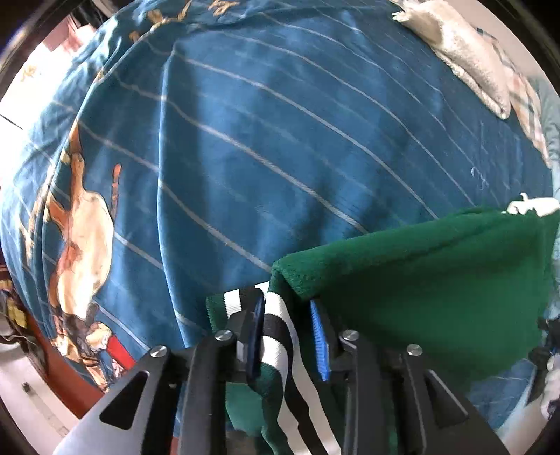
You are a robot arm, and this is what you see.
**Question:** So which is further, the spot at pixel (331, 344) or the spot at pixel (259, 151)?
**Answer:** The spot at pixel (259, 151)

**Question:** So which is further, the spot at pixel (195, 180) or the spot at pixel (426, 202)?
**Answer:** The spot at pixel (426, 202)

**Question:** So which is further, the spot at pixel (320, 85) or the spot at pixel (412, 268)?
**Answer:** The spot at pixel (320, 85)

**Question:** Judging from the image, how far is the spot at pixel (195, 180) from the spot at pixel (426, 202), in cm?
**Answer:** 19.3 cm

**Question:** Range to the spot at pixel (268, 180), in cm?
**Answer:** 14.5 cm

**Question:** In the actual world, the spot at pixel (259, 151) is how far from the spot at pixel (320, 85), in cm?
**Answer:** 8.9 cm

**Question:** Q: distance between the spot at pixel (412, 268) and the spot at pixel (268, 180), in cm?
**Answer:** 11.7 cm

